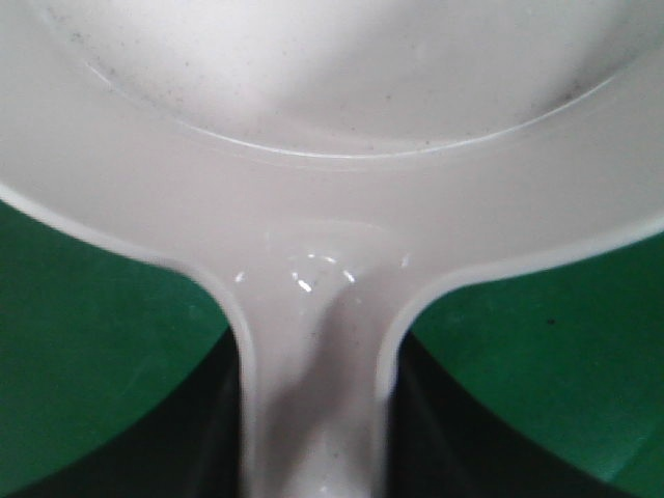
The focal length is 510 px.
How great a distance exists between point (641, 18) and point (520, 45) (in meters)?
0.03

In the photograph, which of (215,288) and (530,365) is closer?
(215,288)

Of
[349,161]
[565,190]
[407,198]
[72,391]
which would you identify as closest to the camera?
[565,190]

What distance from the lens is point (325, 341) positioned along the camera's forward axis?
107 millimetres

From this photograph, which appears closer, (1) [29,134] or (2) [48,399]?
(1) [29,134]

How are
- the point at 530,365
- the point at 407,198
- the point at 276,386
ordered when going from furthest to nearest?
the point at 530,365
the point at 407,198
the point at 276,386

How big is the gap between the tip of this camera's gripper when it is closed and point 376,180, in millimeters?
54

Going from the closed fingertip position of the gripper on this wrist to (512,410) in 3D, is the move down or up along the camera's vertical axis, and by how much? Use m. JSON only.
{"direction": "down", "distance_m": 0.043}

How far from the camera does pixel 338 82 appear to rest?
0.506 ft

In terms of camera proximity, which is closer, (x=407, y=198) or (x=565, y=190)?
(x=565, y=190)

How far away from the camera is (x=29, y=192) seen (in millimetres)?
105

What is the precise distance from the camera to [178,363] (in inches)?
8.80

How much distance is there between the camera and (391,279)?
0.356ft

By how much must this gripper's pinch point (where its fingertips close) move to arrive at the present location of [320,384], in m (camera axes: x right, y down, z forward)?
(0.000, 0.009, 0.006)

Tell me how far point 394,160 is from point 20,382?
18.6cm

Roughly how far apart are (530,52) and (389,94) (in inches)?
1.55

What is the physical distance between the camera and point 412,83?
0.498 ft

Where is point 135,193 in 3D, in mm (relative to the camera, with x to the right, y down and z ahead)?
(-42, -7, 117)

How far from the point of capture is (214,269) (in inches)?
4.14

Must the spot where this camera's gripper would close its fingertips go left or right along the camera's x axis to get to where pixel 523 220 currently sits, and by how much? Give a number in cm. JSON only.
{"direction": "right", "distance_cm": 4.4}

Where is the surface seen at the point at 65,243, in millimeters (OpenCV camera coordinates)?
(-93, 7, 190)

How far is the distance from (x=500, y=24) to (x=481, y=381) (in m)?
0.13

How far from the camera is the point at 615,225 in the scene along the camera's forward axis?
11.2 cm

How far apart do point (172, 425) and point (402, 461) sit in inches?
1.26

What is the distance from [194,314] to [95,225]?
0.10m

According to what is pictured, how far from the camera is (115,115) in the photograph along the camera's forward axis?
147 mm

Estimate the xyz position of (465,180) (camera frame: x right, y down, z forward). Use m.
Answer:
(0.038, -0.012, 0.133)
